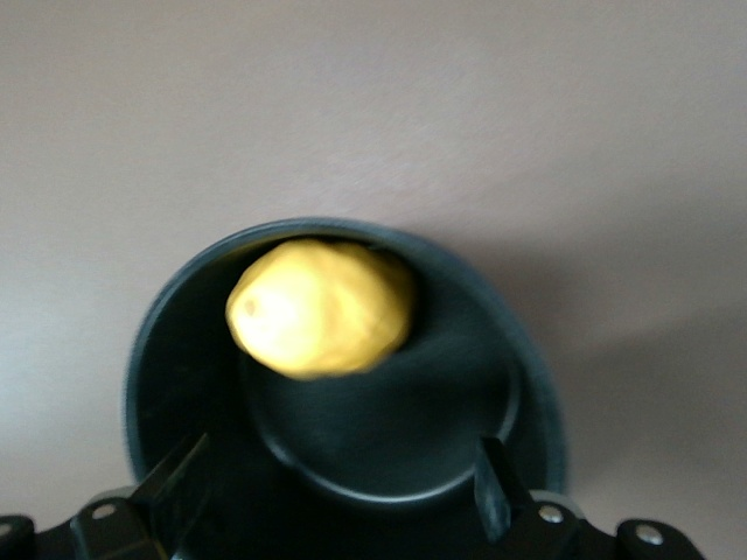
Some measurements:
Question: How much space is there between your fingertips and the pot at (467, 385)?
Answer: 7.9 cm

